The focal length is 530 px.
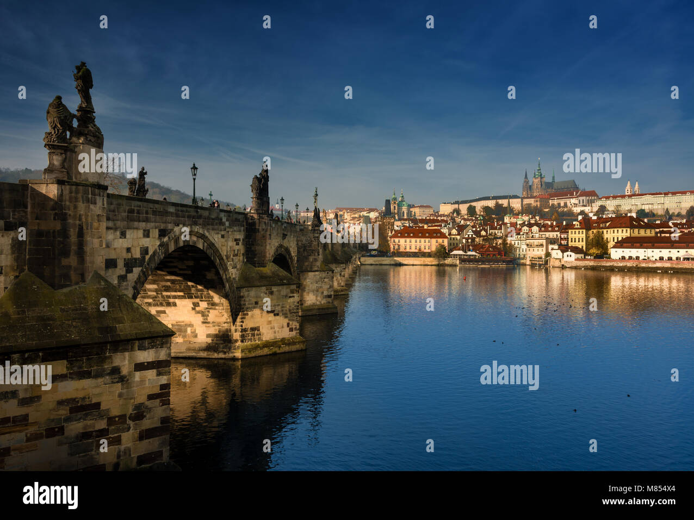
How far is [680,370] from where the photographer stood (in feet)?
101

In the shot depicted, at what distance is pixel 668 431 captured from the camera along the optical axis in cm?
2109

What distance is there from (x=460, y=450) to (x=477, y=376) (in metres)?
10.9

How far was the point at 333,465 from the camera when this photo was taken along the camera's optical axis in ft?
57.6

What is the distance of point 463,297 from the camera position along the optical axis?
69.4 meters

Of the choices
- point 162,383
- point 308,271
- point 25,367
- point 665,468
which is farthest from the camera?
point 308,271

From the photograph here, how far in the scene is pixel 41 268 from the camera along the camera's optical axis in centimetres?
1378

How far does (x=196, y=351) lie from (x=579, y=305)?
45.7m

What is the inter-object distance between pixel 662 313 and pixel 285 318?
1619 inches

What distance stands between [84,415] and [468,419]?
1516 cm

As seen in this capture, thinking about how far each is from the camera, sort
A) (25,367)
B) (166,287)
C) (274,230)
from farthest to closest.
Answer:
1. (274,230)
2. (166,287)
3. (25,367)

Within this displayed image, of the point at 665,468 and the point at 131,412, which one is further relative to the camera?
the point at 665,468

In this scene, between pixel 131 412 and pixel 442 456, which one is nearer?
pixel 131 412

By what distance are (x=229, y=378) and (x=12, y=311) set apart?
15091 millimetres

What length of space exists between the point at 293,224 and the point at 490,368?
838 inches

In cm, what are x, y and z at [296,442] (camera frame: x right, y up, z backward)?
(-186, -675, -1943)

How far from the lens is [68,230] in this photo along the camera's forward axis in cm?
1445

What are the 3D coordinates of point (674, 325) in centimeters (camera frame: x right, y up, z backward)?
(2862, -570, -4579)

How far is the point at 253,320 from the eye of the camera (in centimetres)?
3063

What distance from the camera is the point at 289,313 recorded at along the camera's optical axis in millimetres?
32327

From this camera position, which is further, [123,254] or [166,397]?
[123,254]

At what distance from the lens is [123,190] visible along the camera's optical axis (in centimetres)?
2888

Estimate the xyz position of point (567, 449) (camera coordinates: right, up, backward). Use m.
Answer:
(8.03, -6.91, -19.15)
